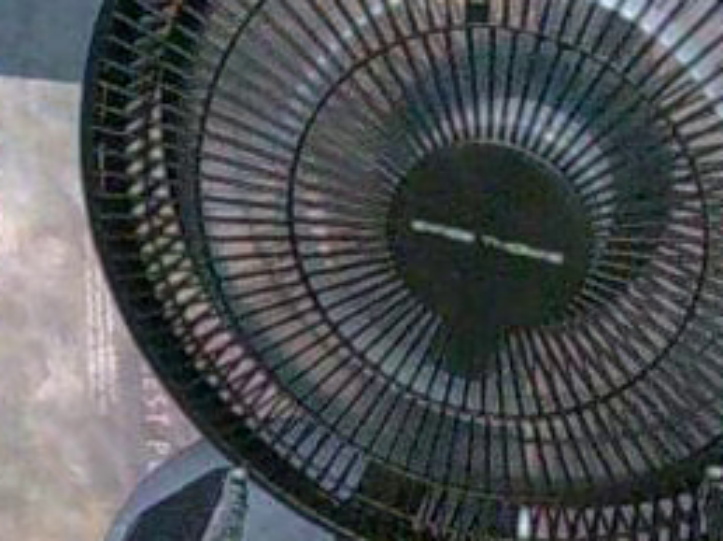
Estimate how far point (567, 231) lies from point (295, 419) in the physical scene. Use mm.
About 147mm.

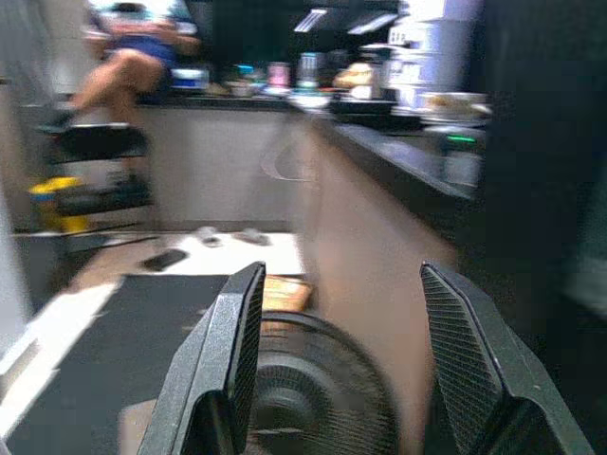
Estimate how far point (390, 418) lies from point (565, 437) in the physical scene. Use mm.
About 516mm.

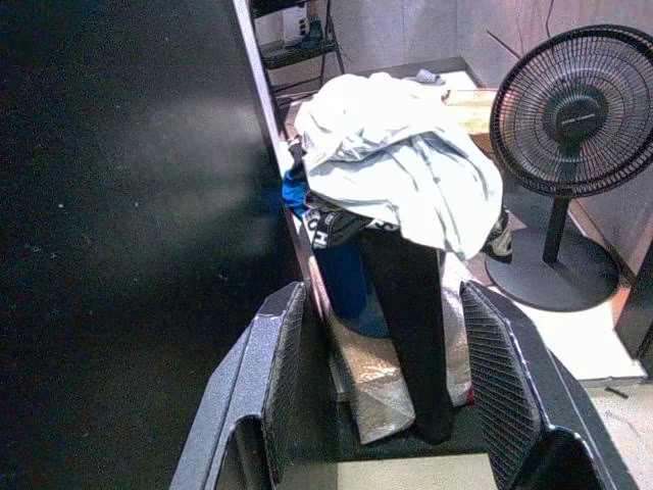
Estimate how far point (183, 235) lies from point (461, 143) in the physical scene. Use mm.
About 385mm.

